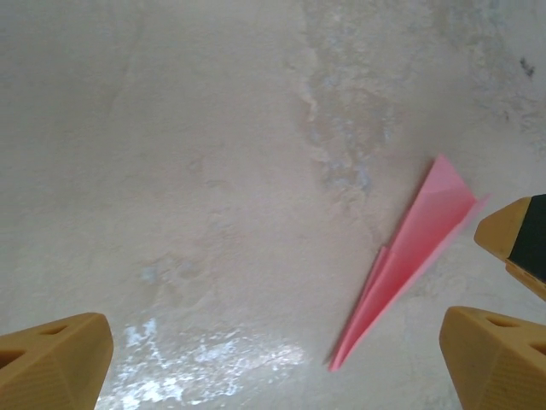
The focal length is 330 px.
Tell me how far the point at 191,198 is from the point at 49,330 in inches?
4.28

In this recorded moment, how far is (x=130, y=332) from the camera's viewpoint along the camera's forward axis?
16.7cm

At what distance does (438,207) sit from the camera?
0.286 metres

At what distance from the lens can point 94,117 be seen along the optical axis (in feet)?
0.527

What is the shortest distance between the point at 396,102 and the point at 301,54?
92 mm

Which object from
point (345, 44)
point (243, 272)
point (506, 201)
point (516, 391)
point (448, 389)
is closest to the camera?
point (516, 391)

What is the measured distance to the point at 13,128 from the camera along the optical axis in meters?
0.145

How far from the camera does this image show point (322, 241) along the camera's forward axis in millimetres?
227

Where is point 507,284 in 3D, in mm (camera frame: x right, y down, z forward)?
(246, 85, 341)

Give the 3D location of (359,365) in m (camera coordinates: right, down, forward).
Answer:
(0.066, 0.118, 0.241)

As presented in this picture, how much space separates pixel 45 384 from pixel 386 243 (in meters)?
0.232

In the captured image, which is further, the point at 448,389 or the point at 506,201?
the point at 506,201

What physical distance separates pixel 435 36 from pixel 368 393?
0.300 metres

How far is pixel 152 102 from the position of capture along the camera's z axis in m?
0.174

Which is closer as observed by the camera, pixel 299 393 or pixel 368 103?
pixel 299 393

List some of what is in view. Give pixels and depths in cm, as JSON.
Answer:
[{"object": "tabletop", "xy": [213, 359], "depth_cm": 18.8}]

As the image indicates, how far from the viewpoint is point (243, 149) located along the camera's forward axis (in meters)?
0.199

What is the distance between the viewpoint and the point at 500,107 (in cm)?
33.8
